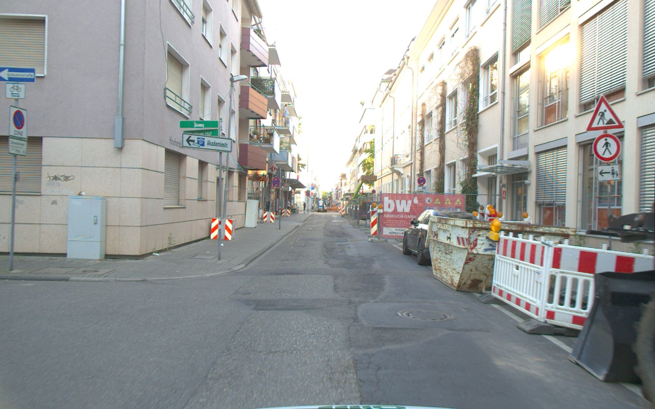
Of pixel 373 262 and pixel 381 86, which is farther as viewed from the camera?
pixel 381 86

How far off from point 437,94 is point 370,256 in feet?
75.6

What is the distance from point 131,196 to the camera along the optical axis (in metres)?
13.3

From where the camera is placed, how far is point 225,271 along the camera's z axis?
12.6 m

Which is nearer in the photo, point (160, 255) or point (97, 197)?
point (97, 197)

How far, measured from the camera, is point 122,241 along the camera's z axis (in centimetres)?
1326

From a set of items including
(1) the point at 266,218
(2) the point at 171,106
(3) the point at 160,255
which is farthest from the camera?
(1) the point at 266,218

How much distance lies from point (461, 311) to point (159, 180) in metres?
9.53

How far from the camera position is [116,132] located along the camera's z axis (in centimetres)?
1326

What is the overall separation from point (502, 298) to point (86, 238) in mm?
9434

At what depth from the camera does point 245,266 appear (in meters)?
13.3

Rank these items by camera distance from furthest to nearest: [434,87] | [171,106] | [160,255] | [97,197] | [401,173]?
[401,173] > [434,87] > [171,106] > [160,255] > [97,197]

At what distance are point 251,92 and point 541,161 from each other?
14943 mm

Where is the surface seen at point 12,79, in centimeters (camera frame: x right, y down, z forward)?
(-652, -237, 1122)

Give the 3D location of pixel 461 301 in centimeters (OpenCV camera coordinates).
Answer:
(207, 153, 887)

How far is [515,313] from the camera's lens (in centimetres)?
803

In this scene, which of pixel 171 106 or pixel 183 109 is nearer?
pixel 171 106

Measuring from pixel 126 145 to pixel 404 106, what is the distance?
40.2 metres

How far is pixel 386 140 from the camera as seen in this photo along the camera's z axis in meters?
65.8

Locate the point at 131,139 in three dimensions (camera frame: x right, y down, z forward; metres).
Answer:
(-4.87, -1.43, 13.29)

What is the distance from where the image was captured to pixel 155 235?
1433 cm

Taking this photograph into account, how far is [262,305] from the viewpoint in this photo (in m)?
8.13

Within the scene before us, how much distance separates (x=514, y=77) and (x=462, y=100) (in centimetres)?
808
